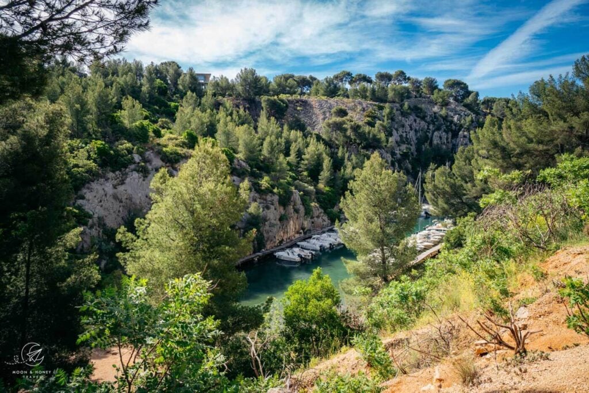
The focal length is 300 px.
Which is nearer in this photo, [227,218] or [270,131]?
[227,218]

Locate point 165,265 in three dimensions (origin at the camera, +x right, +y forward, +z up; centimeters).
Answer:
(-463, 1087, -247)

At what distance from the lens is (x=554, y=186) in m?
10.2

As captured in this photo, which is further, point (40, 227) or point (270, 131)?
point (270, 131)

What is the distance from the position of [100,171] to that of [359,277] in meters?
23.2

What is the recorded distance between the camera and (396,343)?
22.8 feet

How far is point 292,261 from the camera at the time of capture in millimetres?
31938

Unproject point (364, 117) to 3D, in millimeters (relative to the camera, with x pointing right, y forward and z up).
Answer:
(18474, 79438, 20736)

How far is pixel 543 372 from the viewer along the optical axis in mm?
3656

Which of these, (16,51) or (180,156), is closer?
(16,51)

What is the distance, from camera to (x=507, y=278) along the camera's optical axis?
285 inches

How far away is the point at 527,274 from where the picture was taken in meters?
7.21

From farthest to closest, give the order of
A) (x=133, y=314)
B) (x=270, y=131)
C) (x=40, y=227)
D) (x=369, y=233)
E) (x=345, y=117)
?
(x=345, y=117) → (x=270, y=131) → (x=369, y=233) → (x=40, y=227) → (x=133, y=314)

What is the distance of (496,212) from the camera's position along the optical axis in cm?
955

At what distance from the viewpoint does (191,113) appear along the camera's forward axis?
47.0 meters

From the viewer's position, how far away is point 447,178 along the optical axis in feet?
107

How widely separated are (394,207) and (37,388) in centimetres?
1520

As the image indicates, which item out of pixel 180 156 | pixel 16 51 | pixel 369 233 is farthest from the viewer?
pixel 180 156

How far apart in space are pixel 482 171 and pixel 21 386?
39.5 feet

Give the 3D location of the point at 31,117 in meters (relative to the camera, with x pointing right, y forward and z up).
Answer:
(-9.37, 10.79, 2.82)

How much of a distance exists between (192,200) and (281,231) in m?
26.1

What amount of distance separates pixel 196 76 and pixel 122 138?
146ft

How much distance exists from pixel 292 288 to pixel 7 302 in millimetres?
9907
